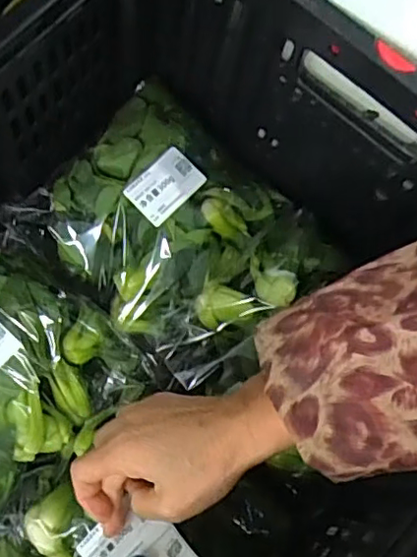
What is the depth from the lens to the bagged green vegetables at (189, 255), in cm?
50.9
